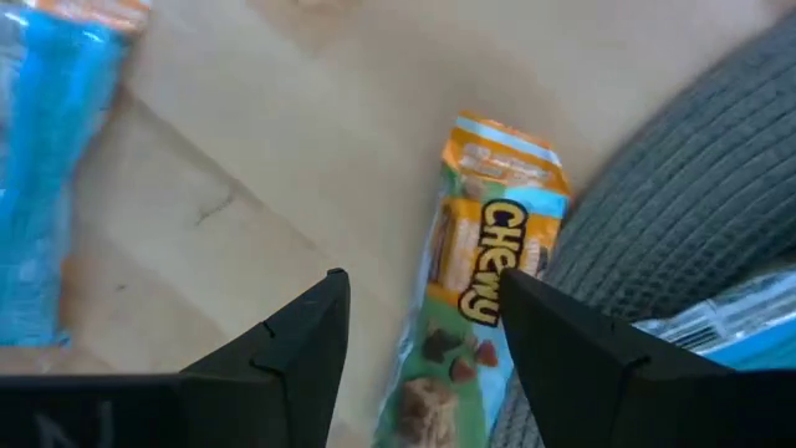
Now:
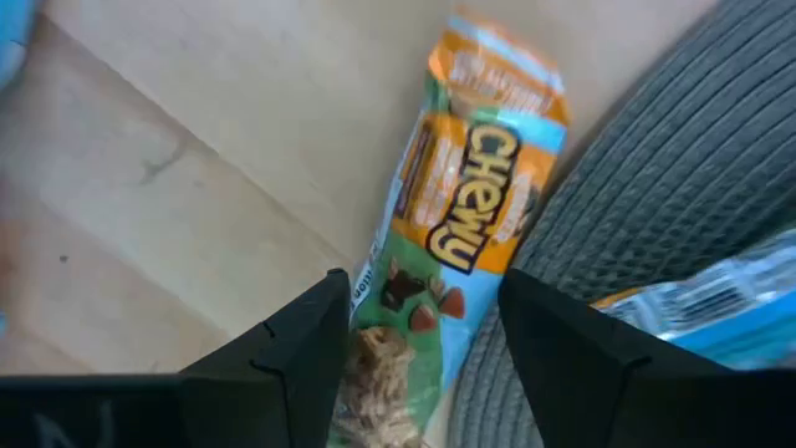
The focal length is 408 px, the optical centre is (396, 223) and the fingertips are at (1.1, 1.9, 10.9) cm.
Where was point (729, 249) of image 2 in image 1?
[711, 290]
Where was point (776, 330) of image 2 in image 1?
[753, 362]
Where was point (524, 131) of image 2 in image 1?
[529, 204]
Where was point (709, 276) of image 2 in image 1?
[689, 317]
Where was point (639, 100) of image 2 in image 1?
[627, 160]
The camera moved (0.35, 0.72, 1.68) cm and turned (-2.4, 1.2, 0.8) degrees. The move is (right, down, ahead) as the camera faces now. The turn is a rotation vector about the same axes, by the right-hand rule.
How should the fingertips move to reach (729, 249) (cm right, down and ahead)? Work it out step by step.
Match in image 1: (711, 290)
Lens distortion: small
Corrected for the turn = (711, 290) rotated by (2.4, -1.2, -0.8) degrees = (697, 267)
Disparity in x = 697 - 729 = -32 px
Pixels from centre = 697 - 396 = 301 px
Depth = (focal length × move right - pixels from centre × move ahead) / disparity = (408 × 0.35 - 301 × 1.68) / (-32) = (142.8 - 505.68) / (-32) = -362.88 / (-32) = 11.3 cm
Right of the camera ≈ 9.4 cm
Down from the camera ≈ 0.7 cm
From the fingertips = (right, down, depth) - fingertips = (9.4, 0.7, 11.3) - (1.1, 1.9, 10.9) = (8.3, -1.2, 0.4) cm
Is that point where the fingertips would close? no
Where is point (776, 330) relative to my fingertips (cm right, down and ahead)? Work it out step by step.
Match in image 1: (753, 362)
Lens distortion: small
Corrected for the turn = (753, 362) rotated by (2.4, -1.2, -0.8) degrees = (735, 336)
Disparity in x = 735 - 776 = -41 px
Pixels from centre = 735 - 396 = 339 px
Depth = (focal length × move right - pixels from centre × move ahead) / disparity = (408 × 0.35 - 339 × 1.68) / (-41) = (142.8 - 569.52) / (-41) = -426.72 / (-41) = 10.4 cm
Right of the camera = (x - centre x) × depth / focal length = (776 - 396) × 10.4 / 408 = 9.7 cm
Down from the camera = (y - centre y) × depth / focal length = (330 - 223) × 10.4 / 408 = 2.7 cm
From the fingertips = (right, down, depth) - fingertips = (9.7, 2.7, 10.4) - (1.1, 1.9, 10.9) = (8.6, 0.8, -0.5) cm
Is that point where the fingertips would close? no
